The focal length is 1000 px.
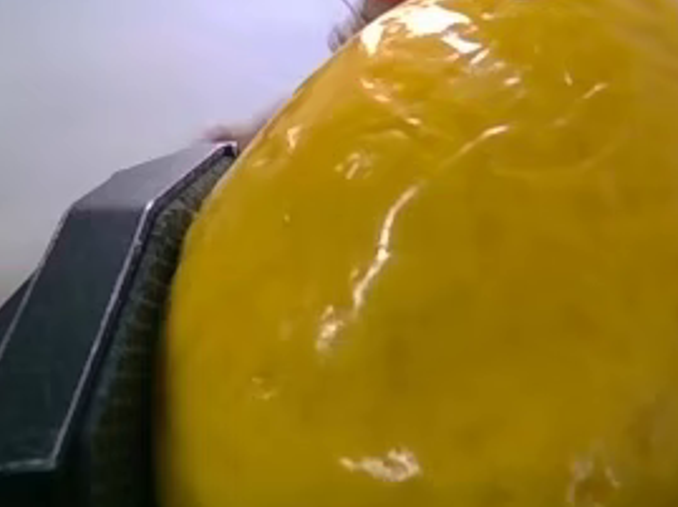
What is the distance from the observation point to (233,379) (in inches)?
2.56

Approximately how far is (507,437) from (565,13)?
0.03 meters

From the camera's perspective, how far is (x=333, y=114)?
73 millimetres

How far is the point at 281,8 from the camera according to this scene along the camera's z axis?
1.599 ft

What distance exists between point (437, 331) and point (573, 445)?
1.0 centimetres

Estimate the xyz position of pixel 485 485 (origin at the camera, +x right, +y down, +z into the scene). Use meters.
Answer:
(0.009, 0.013, 0.059)

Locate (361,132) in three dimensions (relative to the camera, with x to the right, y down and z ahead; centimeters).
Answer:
(0.2, -0.9, 7.0)

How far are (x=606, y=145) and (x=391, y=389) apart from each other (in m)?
0.02

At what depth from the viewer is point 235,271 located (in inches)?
2.69

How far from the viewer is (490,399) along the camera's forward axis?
60mm

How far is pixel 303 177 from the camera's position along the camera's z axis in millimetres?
69

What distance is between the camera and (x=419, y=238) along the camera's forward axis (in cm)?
6.4

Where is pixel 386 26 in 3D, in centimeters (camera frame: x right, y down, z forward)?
(0.4, -1.9, 8.0)

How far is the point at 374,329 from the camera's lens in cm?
6.2

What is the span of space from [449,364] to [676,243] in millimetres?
17

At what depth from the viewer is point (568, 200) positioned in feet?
0.21
